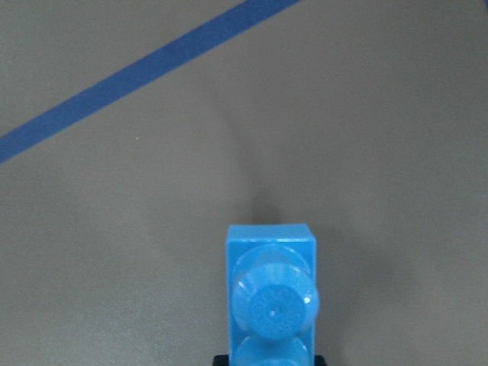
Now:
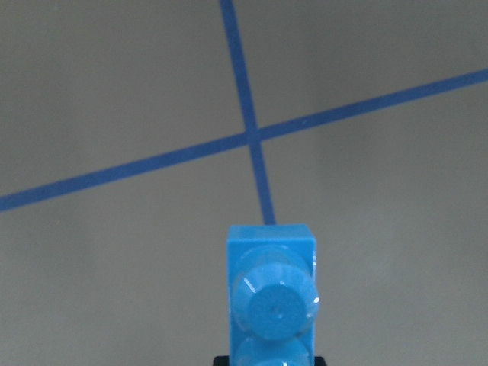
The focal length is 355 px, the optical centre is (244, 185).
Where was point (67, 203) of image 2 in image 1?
[144, 104]
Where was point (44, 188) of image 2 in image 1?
[106, 84]
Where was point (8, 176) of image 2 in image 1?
[52, 74]
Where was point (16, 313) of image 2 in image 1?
[103, 295]
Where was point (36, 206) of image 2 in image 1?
[100, 116]
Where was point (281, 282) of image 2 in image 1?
moved
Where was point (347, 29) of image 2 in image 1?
out of view
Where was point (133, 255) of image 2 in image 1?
[265, 179]
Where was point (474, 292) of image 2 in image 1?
out of view
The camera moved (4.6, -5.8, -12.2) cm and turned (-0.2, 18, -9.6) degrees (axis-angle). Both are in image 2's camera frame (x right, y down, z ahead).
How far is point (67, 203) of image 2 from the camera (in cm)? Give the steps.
In image 1: (144, 104)
Lens distortion: small
Corrected for the turn = (144, 104) rotated by (0.2, -18, 9.6) degrees = (26, 62)
Shift in y = 62 - 203 = -141 px
Pixels from centre = 62 - 185 = -123 px
Depth = (focal length * move down - pixels from centre * move ahead) / shift = (355 * (-5.8) - (-123) * (-12.2)) / (-141) = (-2059 - 1500.6) / (-141) = -3559.6 / (-141) = 25.2 cm
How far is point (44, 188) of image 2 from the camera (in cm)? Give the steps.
In image 1: (106, 84)
Lens distortion: small
Corrected for the turn = (106, 84) rotated by (0.2, -18, 9.6) degrees = (-21, 27)
Shift in y = 27 - 188 = -161 px
Pixels from centre = 27 - 185 = -158 px
Depth = (focal length * move down - pixels from centre * move ahead) / shift = (355 * (-5.8) - (-158) * (-12.2)) / (-161) = (-2059 - 1927.6) / (-161) = -3986.6 / (-161) = 24.8 cm
